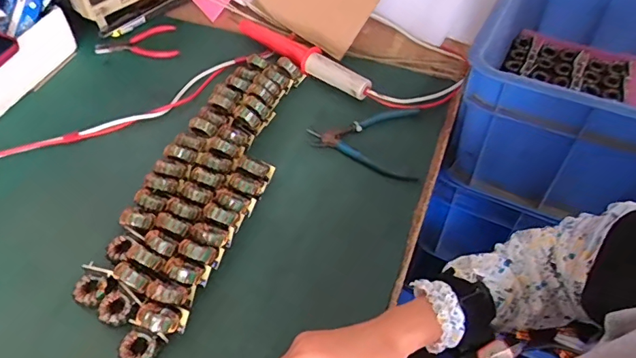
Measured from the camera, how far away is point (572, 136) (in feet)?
1.698

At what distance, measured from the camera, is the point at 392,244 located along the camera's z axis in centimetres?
51.9

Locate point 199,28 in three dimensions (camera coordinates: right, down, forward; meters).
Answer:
(-0.193, -0.247, 0.776)

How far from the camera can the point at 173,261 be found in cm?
46.6

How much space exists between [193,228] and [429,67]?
16.95 inches

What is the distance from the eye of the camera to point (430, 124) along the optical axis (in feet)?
2.135

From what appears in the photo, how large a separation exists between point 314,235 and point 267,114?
191 millimetres

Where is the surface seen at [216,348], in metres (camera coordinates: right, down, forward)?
(-0.095, 0.159, 0.446)

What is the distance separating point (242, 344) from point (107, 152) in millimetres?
301

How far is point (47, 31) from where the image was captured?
2.193ft

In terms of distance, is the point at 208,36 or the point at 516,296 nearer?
the point at 516,296

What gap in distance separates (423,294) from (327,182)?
20.5 cm

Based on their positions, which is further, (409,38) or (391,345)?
(409,38)

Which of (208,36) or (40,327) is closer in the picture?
(40,327)

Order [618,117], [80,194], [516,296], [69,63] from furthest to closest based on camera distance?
[69,63], [80,194], [618,117], [516,296]

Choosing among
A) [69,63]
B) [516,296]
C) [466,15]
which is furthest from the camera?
[466,15]

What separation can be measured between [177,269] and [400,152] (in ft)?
1.018

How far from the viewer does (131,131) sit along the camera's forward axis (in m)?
0.614

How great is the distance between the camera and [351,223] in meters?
0.532

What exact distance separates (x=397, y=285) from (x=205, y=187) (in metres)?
0.235

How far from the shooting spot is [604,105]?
0.474 meters

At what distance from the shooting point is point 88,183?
0.554m

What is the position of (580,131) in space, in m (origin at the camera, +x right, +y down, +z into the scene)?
(0.281, -0.051, 0.509)
